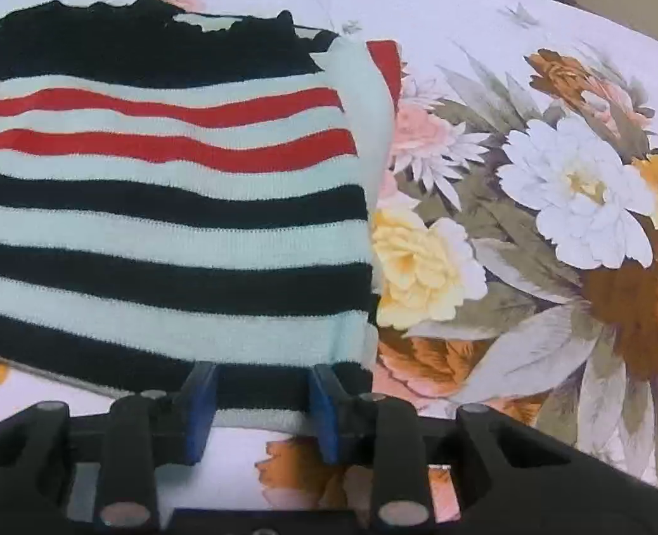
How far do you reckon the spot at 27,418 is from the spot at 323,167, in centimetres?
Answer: 15.6
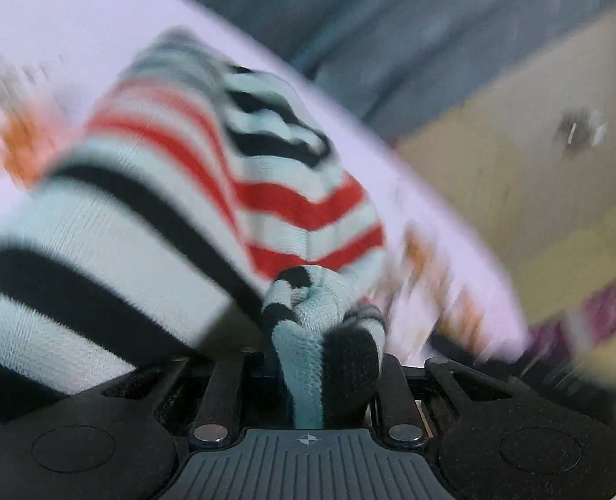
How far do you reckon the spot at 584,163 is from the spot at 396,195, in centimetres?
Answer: 211.5
